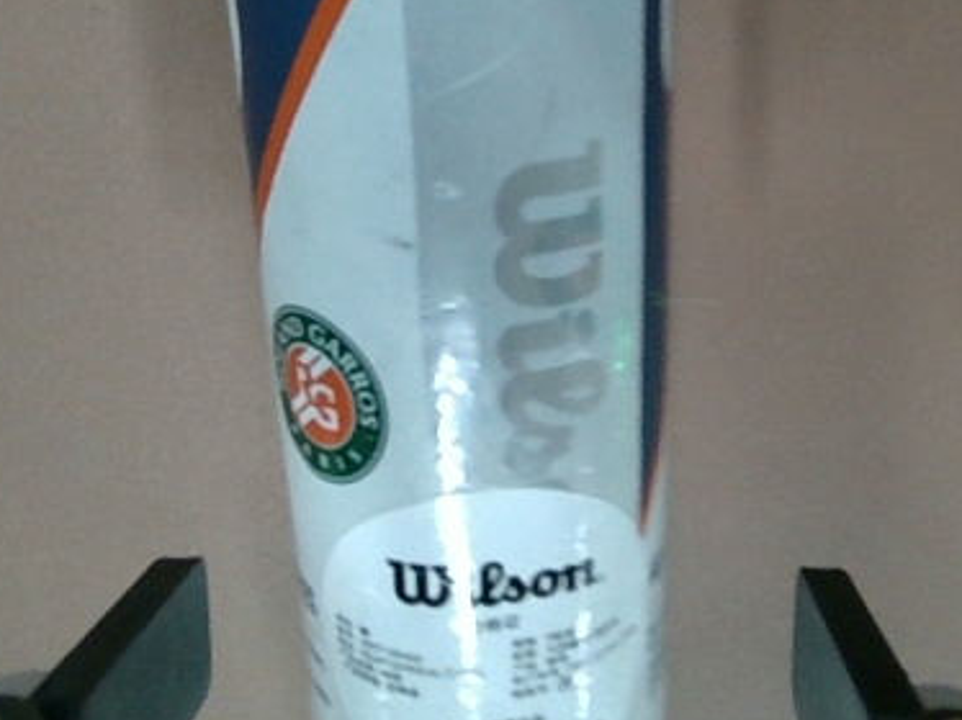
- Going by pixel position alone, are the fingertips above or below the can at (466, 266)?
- Below
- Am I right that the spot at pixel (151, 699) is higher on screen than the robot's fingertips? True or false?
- False
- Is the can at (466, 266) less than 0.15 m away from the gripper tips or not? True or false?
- True
